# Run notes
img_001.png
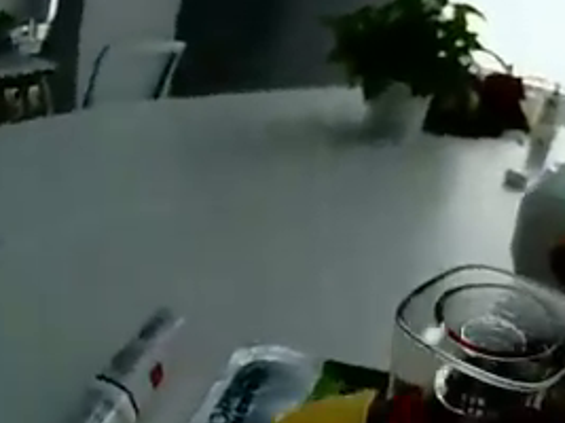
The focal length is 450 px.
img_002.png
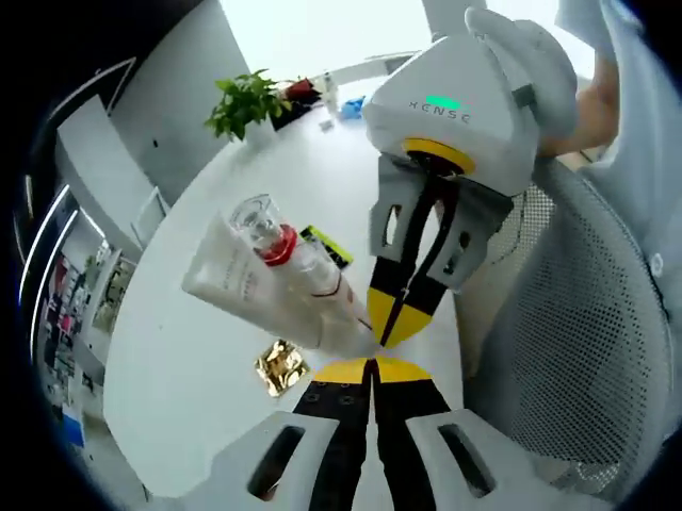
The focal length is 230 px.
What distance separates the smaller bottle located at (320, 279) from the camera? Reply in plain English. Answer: Measured from the camera, the smaller bottle located at (320, 279) is 17.9 cm away.
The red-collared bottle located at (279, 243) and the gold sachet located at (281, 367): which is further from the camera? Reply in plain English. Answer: Of the red-collared bottle located at (279, 243) and the gold sachet located at (281, 367), the camera is farther from the gold sachet.
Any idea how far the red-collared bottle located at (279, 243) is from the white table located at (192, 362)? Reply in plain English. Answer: The white table located at (192, 362) lies at a distance from the red-collared bottle located at (279, 243) of about 31.4 cm.
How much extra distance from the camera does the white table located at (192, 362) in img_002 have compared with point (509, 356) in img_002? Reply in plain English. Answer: The white table located at (192, 362) in img_002 is more remote from the camera than point (509, 356) in img_002 by 10.3 cm.
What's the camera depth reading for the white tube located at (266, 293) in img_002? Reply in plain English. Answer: The distance between the camera and the white tube located at (266, 293) in img_002 comes out to 15.7 cm.
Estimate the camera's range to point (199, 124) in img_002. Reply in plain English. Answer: Point (199, 124) in img_002 sits 160.0 cm from the camera.
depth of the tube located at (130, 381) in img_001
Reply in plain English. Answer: From the lens, the tube located at (130, 381) in img_001 is about 24.8 cm away.
